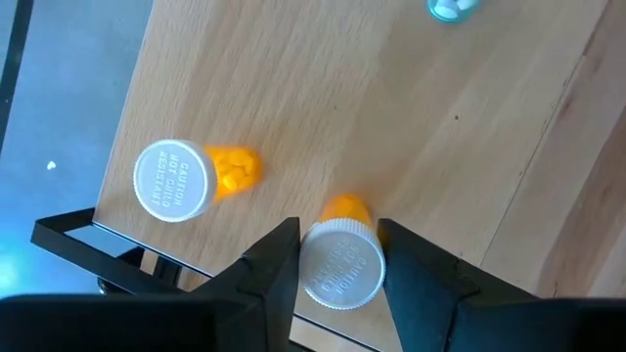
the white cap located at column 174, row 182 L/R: left
